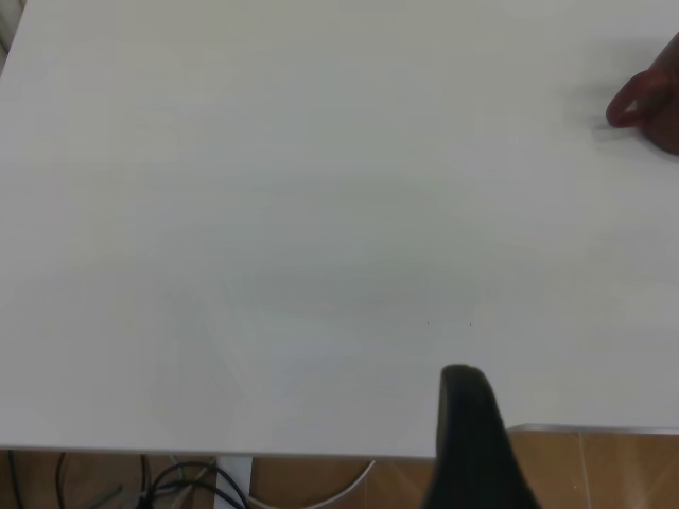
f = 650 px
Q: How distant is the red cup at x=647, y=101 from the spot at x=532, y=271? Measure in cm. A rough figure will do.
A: 17 cm
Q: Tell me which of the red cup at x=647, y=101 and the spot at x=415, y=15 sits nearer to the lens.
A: the red cup at x=647, y=101
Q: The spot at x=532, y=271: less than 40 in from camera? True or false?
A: true
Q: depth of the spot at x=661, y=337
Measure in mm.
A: 498 mm
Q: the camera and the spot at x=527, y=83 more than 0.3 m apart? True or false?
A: true
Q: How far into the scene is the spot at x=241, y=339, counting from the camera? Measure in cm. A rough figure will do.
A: 50 cm
